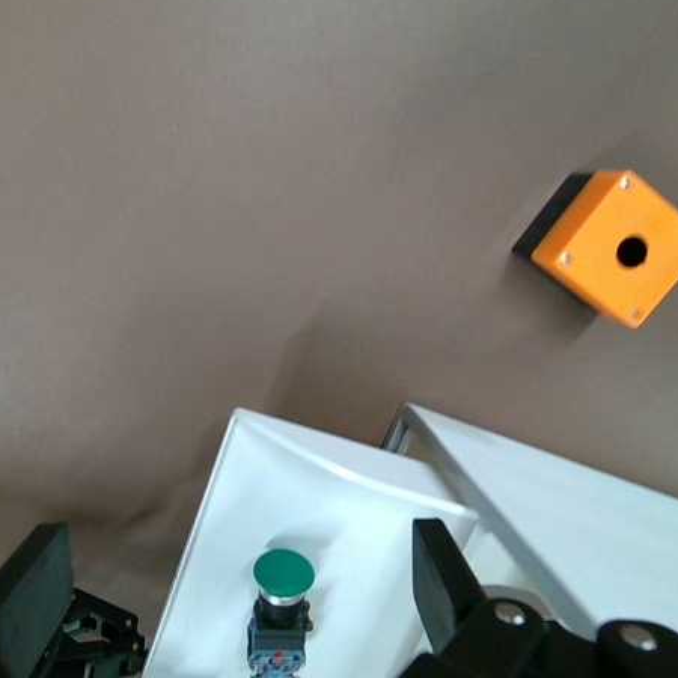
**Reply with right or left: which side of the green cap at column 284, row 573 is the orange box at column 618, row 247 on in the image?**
right

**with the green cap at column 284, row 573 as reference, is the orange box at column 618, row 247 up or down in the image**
up

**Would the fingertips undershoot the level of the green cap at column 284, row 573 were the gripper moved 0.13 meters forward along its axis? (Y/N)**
Y

